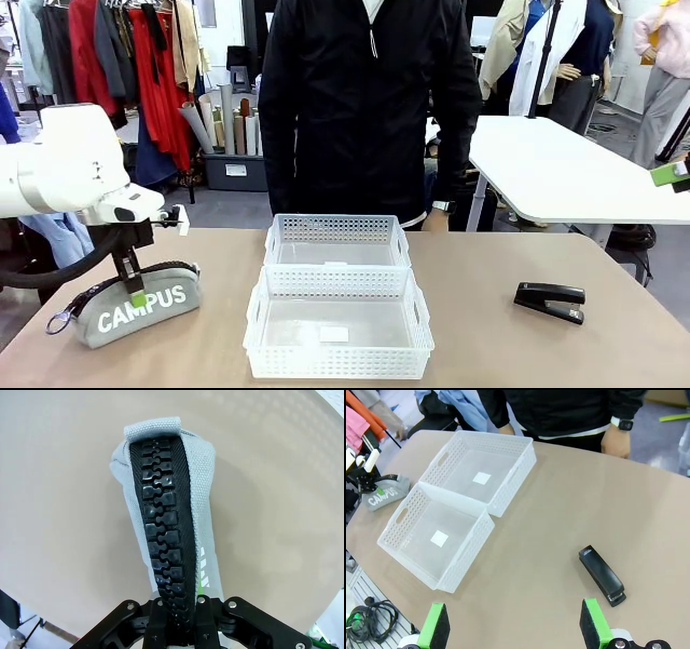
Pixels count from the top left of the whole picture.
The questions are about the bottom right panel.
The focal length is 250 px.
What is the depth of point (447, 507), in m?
0.70
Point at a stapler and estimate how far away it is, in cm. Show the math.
Position in the image: (601, 574)
Opposite edges: (594, 580), (611, 569)
Size in the image = √((611 - 594)² + (580 - 569)²) = 20 px
Actual size ≈ 3.4 cm
Distance from the camera = focal length · actual size / size in the image = 250 · 3.4 / 20 = 42.5 cm
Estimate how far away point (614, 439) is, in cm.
63.5
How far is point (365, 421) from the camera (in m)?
1.59
